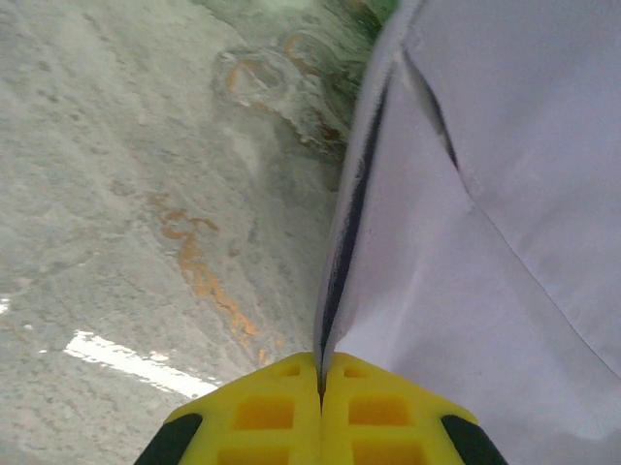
Prompt: Along the viewing direction, how far away is point (506,418)?
1. 0.223m
2. 0.119m
Response: 1. 0.223m

Prompt: depth of point (521,52) relative to point (215,143), how much more
1. 0.049m
2. 0.030m
Response: 2. 0.030m

Prompt: distance from camera to point (481,202)?
1. 0.077m
2. 0.120m
3. 0.050m
4. 0.187m
Response: 4. 0.187m

Prompt: How far does the camera sit from point (39,116)?
1. 0.082m
2. 0.126m
3. 0.301m
4. 0.195m
Response: 2. 0.126m

Prompt: How far is point (96,318) from where the picture was taken?
1. 0.144m
2. 0.068m
Response: 1. 0.144m

Prompt: depth of point (102,204)
1. 0.293m
2. 0.200m
3. 0.137m
Response: 3. 0.137m

